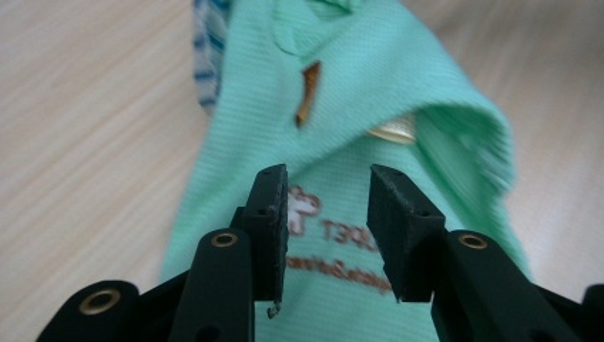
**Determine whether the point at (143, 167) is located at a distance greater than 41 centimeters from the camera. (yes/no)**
No

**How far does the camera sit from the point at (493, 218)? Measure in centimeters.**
14.2 centimeters

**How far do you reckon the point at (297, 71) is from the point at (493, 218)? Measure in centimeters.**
11.4 centimeters

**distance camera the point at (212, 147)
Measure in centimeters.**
12.7 centimeters

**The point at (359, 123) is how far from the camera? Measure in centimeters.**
12.9 centimeters

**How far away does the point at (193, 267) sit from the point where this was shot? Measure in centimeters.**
6.1 centimeters

